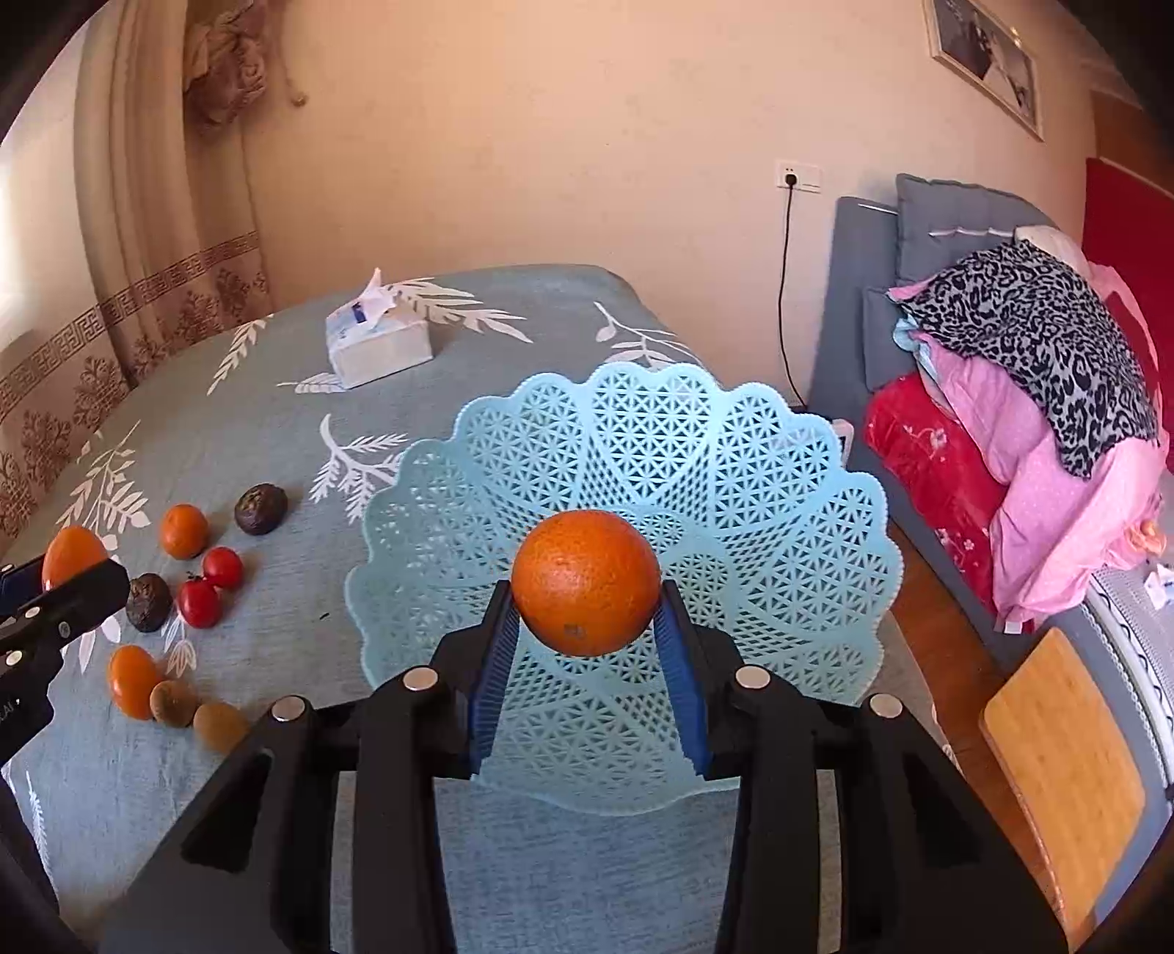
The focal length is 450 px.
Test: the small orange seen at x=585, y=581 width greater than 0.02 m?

yes

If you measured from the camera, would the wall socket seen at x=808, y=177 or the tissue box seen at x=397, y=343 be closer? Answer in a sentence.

Of the wall socket seen at x=808, y=177 and the tissue box seen at x=397, y=343, nearest the camera position is the tissue box.

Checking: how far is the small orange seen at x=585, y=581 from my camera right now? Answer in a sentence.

Judging by eye, the small orange seen at x=585, y=581 is 0.101 m from the camera.

